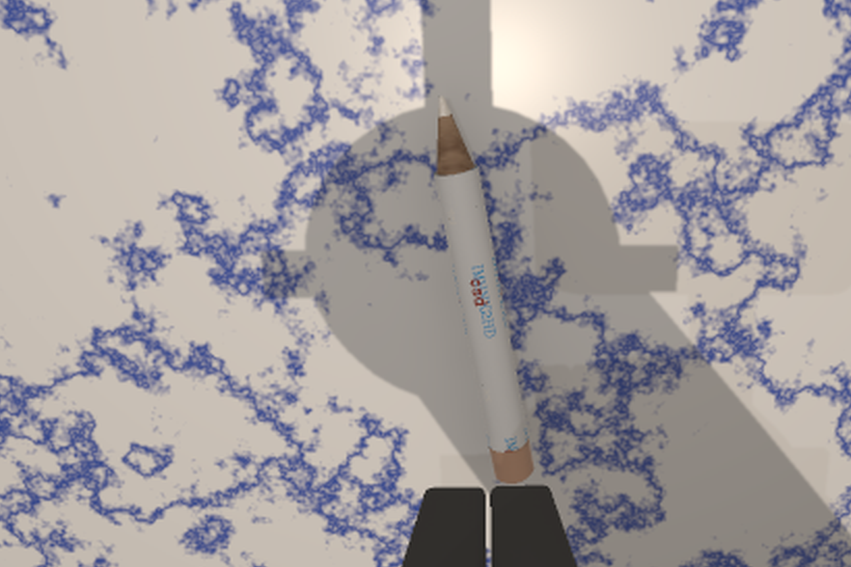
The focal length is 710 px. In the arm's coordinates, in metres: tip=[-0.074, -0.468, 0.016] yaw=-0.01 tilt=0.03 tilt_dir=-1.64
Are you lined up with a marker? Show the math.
Marker: at (480, 302)
Spot straight below the gripper: (485, 296)
Error right in the image ~ -0.002 m
Error up in the image ~ -0.001 m
Image right, in the arm's axes = (cos(yaw), sin(yaw)) = (cos(-0.01), sin(-0.01)) = (1.000, -0.010)
Image up, in the arm's axes = (-sin(yaw), cos(yaw)) = (0.010, 1.000)
Move = error right * image right + error up * image up = -0.002 * (1.000, -0.010) + (-0.001) * (0.010, 1.000) = (-0.002, -0.001) m
Target = tip + move = (-0.074, -0.468) + (-0.002, -0.001) = (-0.076, -0.469) m
Length of the move = sqrt((-0.002)**2 + (-0.001)**2) = 0.002 m
Lined up (within 0.02 m)? 0.002 < 0.02, so yes
